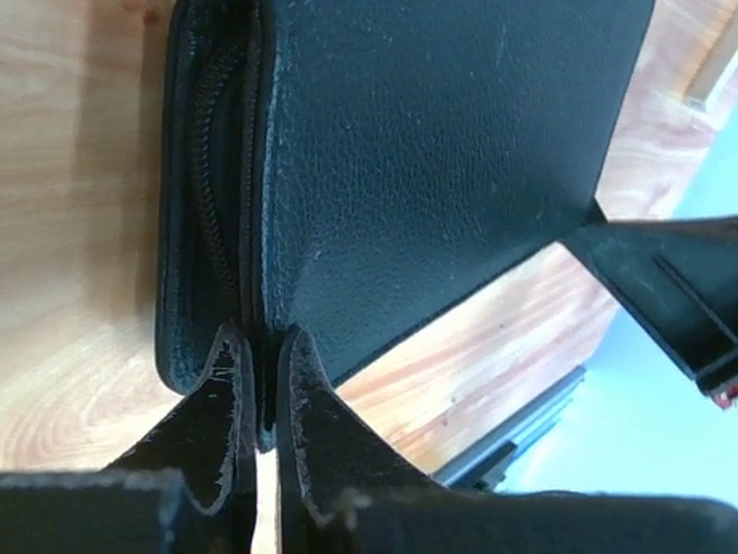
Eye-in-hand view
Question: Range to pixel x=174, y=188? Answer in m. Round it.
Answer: Pixel x=174, y=188 sits about 0.14 metres away.

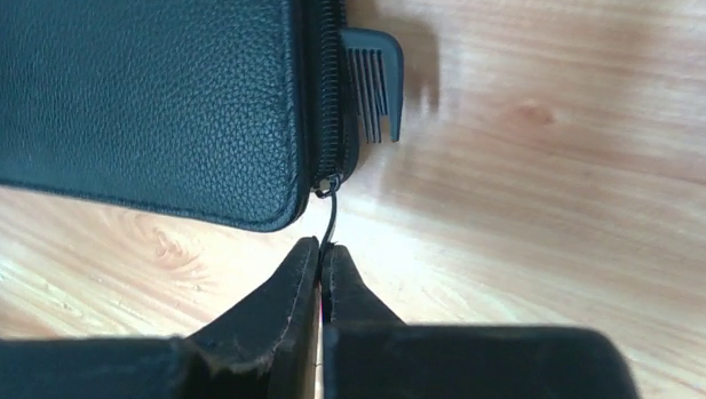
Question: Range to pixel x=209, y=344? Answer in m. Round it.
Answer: Pixel x=209, y=344 sits about 0.07 metres away.

